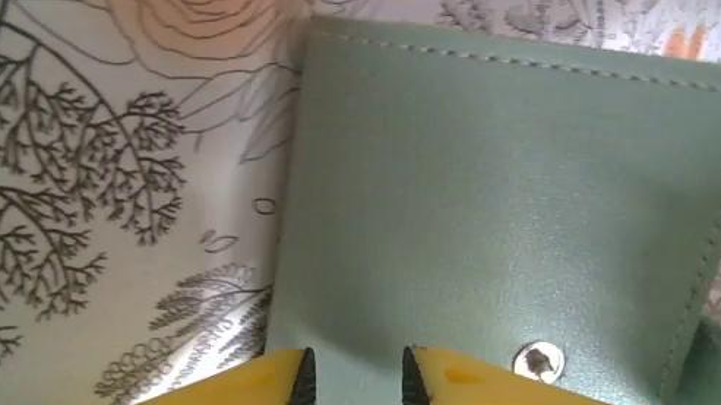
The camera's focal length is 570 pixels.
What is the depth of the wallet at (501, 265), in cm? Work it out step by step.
True size ≈ 7.2 cm
Endpoints: (278, 265), (717, 265)
Size in the image = 717 - 278 = 439 px
Depth = focal length * true size / size in the image = 570 * 7.2 / 439 = 9.3 cm
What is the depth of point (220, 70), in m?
0.09
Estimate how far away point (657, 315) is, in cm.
9.2
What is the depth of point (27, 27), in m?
0.07
